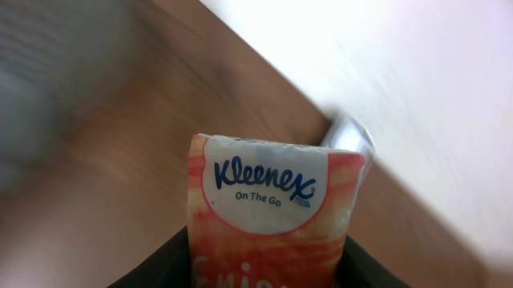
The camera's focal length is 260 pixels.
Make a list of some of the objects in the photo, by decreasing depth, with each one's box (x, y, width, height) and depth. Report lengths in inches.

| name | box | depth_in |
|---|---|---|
| shiny metal object | [321, 114, 54, 73] | 20.2 |
| blurry gray object | [0, 0, 138, 194] | 13.9 |

